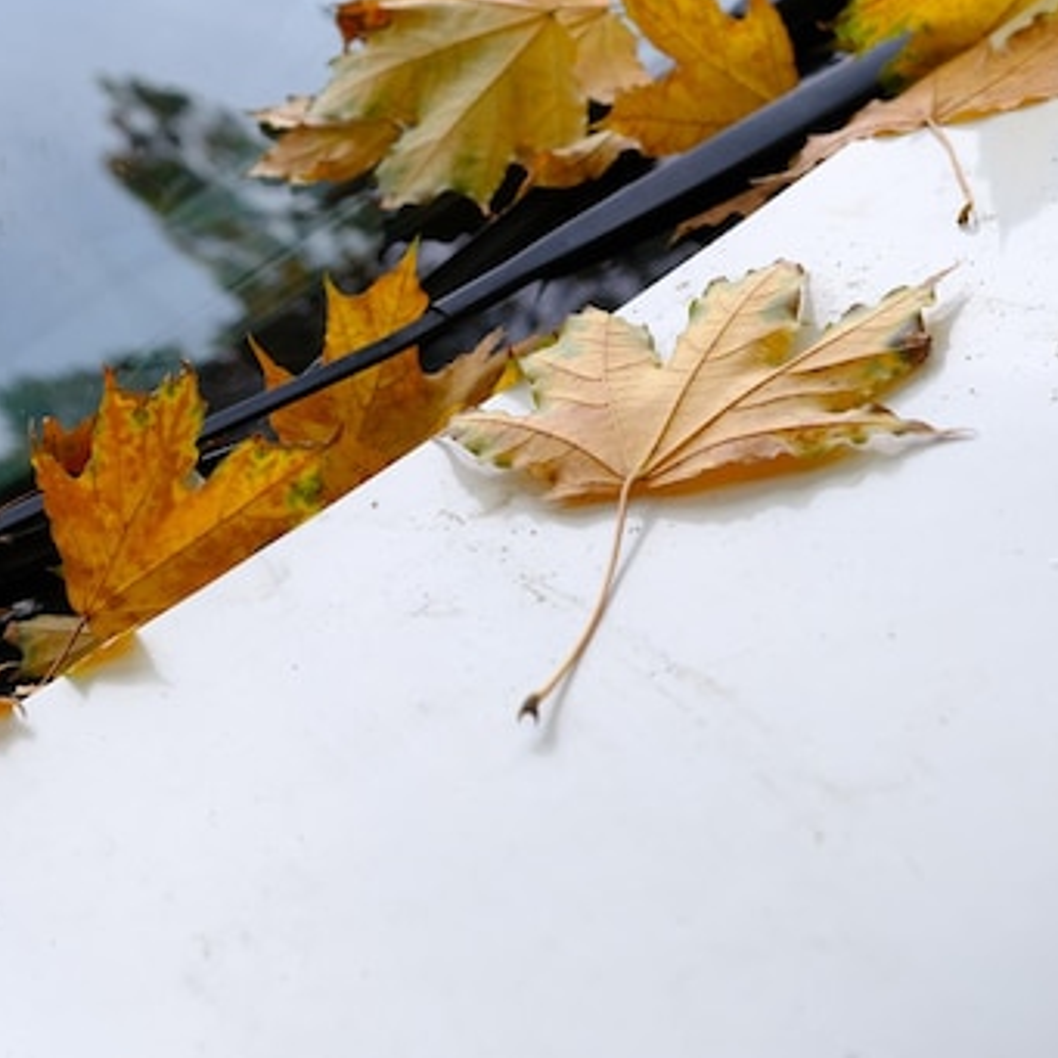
Input: How far is the leaf stem @ <594, 612> located from the curled dry leaf @ <699, 401>?
Output: Roughly 84 millimeters in a straight line.
Input: i need the depth for the curled dry leaf @ <699, 401>
Output: Looks like 837 millimeters.
